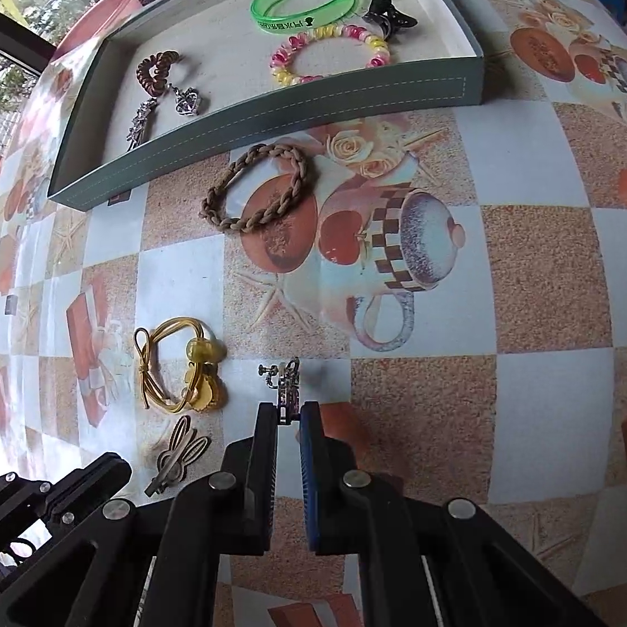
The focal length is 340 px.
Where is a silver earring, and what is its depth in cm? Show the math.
Pixel: (285, 383)
Endpoints: (278, 365), (290, 423)
Apparent size = sqrt((290 - 278)^2 + (423 - 365)^2) = 59 px
True size: about 2.5 cm
Distance from the camera = focal length * true size / apparent size = 340 * 2.5 / 59 = 14.4 cm
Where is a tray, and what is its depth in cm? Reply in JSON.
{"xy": [294, 113], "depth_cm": 15.0}
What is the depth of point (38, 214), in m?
0.265
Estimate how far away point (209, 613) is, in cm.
4.4
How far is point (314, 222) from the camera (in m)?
0.159
